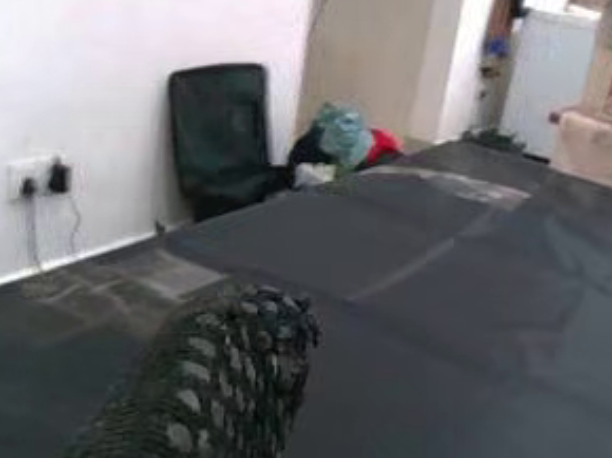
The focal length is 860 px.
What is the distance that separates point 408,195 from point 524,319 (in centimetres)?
25.9

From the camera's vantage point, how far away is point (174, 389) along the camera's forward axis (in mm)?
75

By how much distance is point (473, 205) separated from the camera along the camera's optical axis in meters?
0.802

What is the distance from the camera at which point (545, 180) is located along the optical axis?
0.932 m

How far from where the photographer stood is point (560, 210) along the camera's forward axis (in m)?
0.836

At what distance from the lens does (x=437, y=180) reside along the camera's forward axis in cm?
86.1

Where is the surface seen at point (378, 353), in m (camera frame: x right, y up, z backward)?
(0.043, -0.070, -0.483)

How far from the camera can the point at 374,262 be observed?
623mm

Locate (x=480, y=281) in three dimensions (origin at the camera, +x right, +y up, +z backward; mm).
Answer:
(129, -38, -618)

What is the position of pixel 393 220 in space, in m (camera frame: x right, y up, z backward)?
(0.076, 0.007, -0.724)

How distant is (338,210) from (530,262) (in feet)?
0.541

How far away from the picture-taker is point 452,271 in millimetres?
629

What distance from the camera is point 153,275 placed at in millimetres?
536

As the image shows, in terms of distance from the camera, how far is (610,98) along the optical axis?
144.5 cm

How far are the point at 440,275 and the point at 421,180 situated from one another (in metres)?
0.249
